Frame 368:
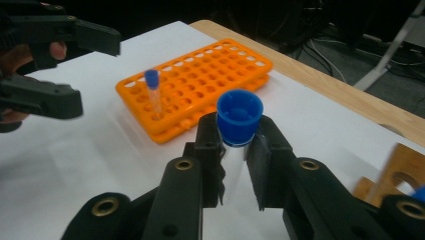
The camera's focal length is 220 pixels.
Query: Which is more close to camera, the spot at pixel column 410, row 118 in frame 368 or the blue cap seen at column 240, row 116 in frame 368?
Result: The blue cap seen at column 240, row 116 in frame 368
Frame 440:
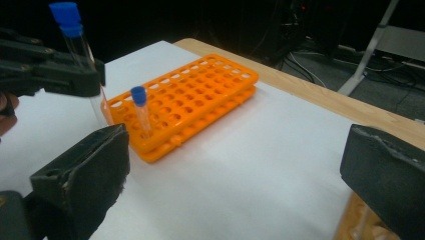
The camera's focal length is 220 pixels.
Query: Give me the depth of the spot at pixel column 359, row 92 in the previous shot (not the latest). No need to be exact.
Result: Approximately 43 cm
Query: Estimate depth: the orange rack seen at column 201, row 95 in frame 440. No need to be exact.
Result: Approximately 34 cm
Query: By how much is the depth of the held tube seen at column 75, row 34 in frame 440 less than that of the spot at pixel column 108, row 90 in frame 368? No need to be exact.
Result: 25 cm
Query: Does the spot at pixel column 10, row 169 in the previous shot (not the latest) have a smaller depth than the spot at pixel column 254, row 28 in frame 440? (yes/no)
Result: Yes
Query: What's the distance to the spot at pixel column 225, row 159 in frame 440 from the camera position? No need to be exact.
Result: Approximately 31 cm
